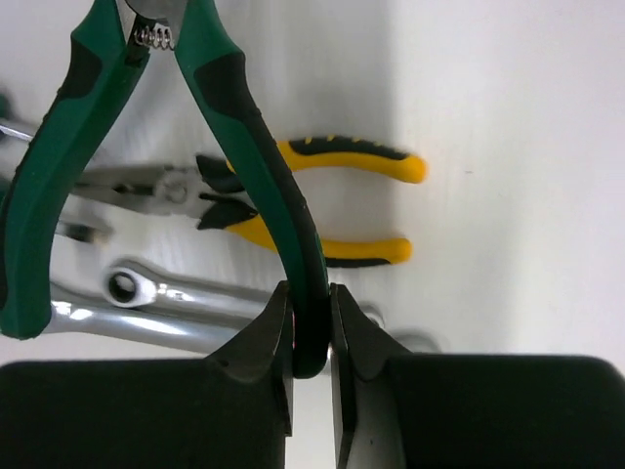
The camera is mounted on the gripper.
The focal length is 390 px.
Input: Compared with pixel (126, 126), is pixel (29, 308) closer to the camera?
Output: Yep
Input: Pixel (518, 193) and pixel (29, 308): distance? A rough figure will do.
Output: 0.20 m
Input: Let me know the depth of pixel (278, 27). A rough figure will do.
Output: 0.16 m
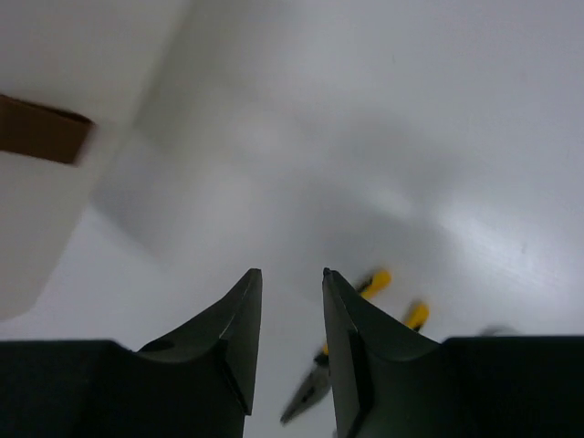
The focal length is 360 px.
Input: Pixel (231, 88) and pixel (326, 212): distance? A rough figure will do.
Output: 0.14 m
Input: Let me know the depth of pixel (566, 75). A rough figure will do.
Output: 0.25 m
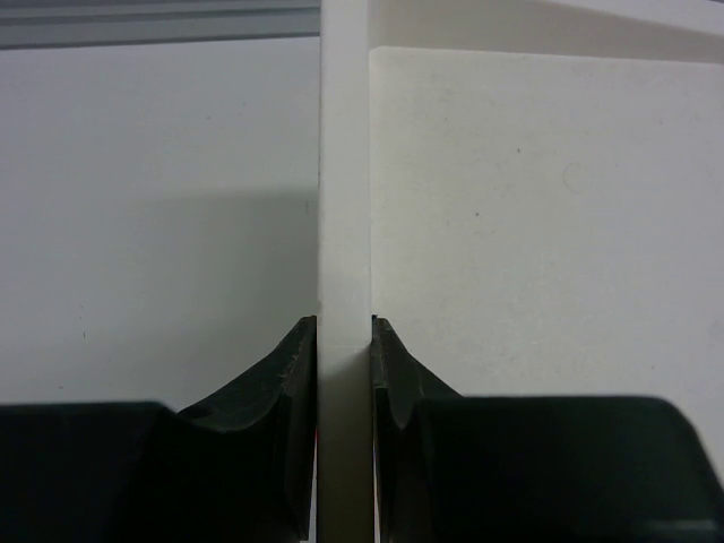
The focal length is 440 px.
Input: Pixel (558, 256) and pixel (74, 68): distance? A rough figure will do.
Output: 0.45 m
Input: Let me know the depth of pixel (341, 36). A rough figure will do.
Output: 0.13 m
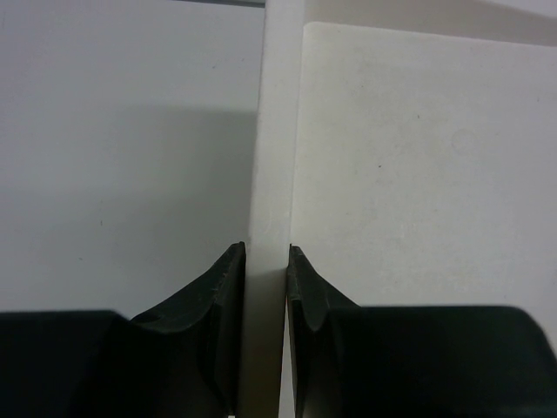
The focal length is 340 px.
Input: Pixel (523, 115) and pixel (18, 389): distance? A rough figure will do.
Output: 0.21 m
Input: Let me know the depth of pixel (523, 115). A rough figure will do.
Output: 0.17 m
